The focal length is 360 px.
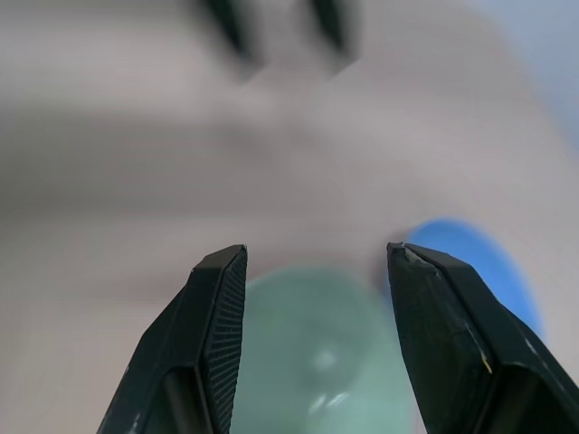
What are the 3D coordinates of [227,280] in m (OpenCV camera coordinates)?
(-0.012, 0.014, 0.077)

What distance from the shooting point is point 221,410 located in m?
0.07

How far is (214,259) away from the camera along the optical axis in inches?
3.31

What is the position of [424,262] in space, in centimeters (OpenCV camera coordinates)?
(3.2, 1.1, 8.0)

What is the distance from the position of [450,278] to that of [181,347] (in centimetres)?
5.3

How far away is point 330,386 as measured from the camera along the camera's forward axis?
0.25 m

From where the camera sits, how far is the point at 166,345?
0.202 ft

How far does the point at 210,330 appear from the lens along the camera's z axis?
64mm

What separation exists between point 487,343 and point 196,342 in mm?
49

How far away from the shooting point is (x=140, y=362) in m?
0.06

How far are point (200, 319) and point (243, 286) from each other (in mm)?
32

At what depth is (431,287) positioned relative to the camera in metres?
0.07

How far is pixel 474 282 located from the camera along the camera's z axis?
0.07 meters

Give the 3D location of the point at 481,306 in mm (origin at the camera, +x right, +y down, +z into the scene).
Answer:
(36, 17, 64)

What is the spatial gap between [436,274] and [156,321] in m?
0.06

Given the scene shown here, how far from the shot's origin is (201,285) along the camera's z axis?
0.240ft
